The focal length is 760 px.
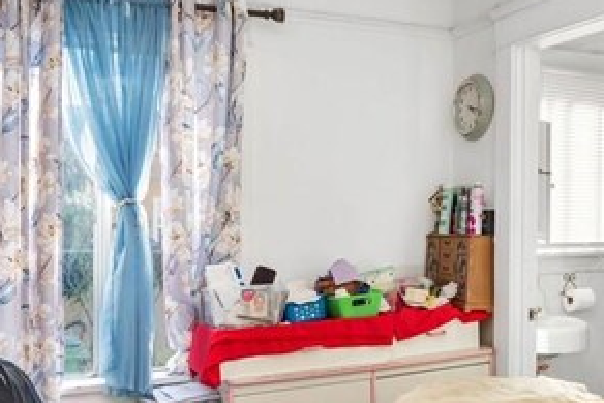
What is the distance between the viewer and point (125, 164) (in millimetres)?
3360

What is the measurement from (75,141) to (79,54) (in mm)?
353

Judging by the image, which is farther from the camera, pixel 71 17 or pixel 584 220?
pixel 584 220

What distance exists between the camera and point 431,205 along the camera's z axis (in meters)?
3.96

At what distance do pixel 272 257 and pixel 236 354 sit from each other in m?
0.62

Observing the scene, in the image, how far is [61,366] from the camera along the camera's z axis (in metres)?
3.24

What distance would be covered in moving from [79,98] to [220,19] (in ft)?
2.22

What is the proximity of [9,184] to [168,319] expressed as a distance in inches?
31.9

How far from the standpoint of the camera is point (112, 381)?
3294 millimetres

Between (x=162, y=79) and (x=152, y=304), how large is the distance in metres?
0.96

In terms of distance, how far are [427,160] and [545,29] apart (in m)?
1.00

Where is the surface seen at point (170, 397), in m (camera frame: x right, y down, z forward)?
(-0.52, 0.80, 3.20)

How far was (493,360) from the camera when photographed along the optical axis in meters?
3.58

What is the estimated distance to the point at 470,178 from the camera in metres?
3.86

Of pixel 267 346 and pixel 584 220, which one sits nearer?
pixel 267 346

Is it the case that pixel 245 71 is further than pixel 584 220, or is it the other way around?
pixel 584 220

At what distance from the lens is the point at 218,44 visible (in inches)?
138

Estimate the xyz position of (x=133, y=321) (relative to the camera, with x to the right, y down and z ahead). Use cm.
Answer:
(-67, 50, 326)

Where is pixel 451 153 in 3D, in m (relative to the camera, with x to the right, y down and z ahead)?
(0.81, -0.26, 4.03)

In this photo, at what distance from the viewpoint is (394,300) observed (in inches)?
143

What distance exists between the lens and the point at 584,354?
167 inches
